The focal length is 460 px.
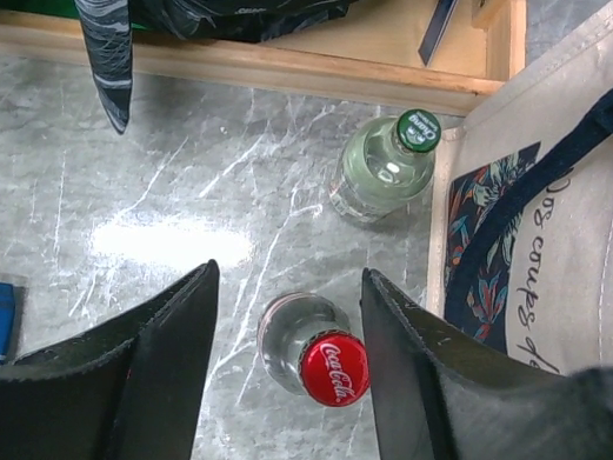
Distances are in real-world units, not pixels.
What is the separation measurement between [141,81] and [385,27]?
0.244 m

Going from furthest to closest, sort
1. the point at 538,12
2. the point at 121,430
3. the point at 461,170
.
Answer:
the point at 538,12
the point at 461,170
the point at 121,430

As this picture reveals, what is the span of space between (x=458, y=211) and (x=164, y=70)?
29.2 cm

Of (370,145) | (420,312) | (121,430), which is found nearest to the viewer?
(121,430)

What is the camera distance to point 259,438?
396 millimetres

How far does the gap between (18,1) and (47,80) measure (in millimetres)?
67

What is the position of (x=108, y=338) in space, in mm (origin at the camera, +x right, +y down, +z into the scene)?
(-37, 20, 87)

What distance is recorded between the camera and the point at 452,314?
30.1 cm

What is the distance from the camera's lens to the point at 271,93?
17.32 inches

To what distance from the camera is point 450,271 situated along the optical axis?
1.250ft

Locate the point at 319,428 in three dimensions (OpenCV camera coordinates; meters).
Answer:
(0.011, 0.173, 0.402)

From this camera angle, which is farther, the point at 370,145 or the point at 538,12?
the point at 538,12

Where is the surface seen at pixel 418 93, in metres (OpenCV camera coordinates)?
(0.102, -0.125, 0.417)

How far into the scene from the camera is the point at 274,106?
0.439 m

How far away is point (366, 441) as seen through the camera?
1.327 ft

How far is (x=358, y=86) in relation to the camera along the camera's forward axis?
41.6 cm

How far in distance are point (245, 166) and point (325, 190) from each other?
0.255 feet

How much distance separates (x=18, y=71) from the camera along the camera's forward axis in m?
0.418

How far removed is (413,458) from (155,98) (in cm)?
41.7

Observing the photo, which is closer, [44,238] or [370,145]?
[370,145]

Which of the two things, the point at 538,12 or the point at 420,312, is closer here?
the point at 420,312

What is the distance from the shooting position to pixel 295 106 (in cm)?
44.1

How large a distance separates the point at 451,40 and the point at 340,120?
0.145m
